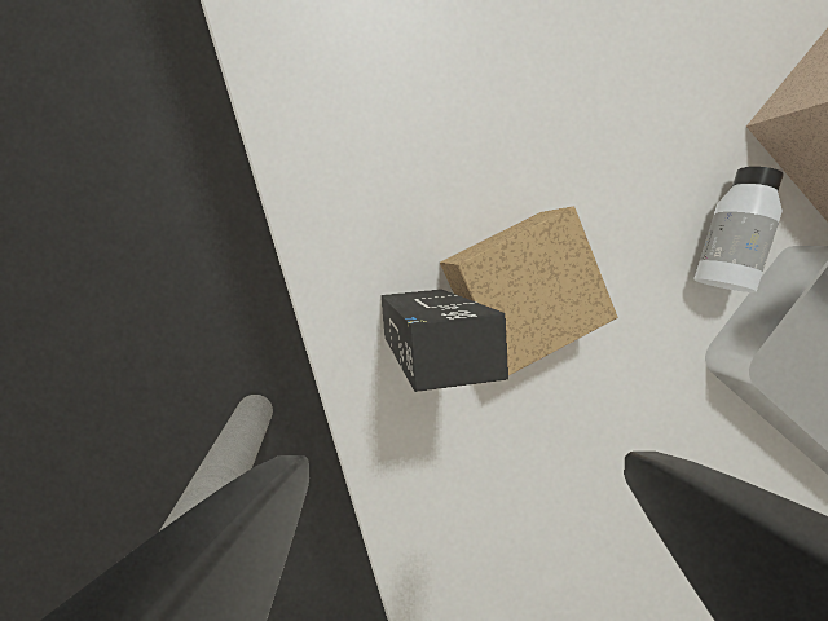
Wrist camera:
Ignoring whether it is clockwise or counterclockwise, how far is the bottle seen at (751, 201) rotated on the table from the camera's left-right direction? 75 degrees
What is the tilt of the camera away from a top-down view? 12 degrees
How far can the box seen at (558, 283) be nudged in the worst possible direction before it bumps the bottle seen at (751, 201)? 93 millimetres
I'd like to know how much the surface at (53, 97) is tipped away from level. 0 degrees
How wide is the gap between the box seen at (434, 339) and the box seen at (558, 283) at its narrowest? 7 millimetres
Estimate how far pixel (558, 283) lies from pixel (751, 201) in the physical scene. 169 millimetres
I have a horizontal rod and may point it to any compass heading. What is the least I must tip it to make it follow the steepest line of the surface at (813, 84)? 90 degrees
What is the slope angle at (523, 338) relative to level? 0 degrees
